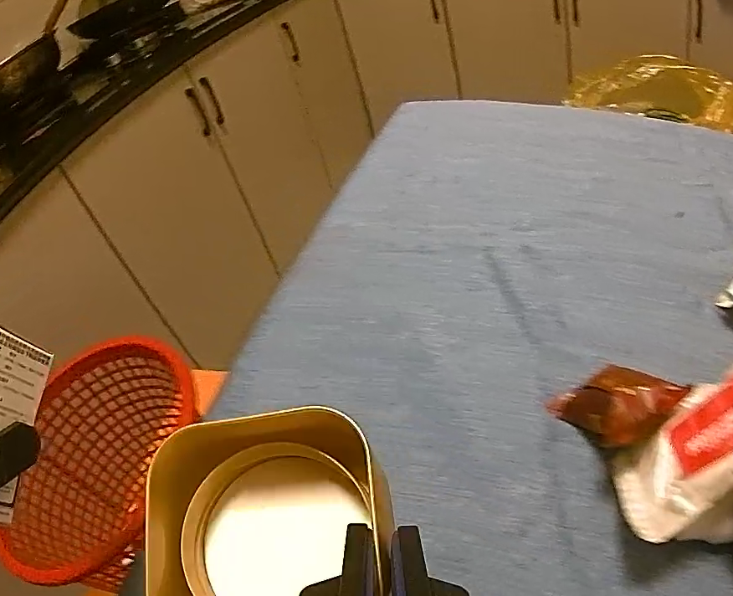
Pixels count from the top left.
i need the depth for the point at <235, 440>
(Unit: cm)
Answer:
The depth is 13.6 centimeters.
Estimate the camera's range to the point at <384, 376>. (Unit: cm)
Answer:
About 30.9 centimeters from the camera.
what is distance between the point at <384, 376> and the point at <551, 547>
(Unit: cm)
Answer:
About 14.2 centimeters.
the point at <58, 592> or the point at <620, 532> nearer to camera
Answer:
I'd say the point at <620, 532>.
So how far away from us is the point at <551, 547> in this picture, in cm?
Answer:
Somewhere near 21.3 centimeters.
Please tell me the depth of the point at <161, 46> as seen from the camera. (Unit: cm)
Answer:
Maybe 105.4 centimeters.
how far apart the point at <620, 532> and the point at <58, 592>
(Unit: cm)
Answer:
Around 105.1 centimeters, point to point.
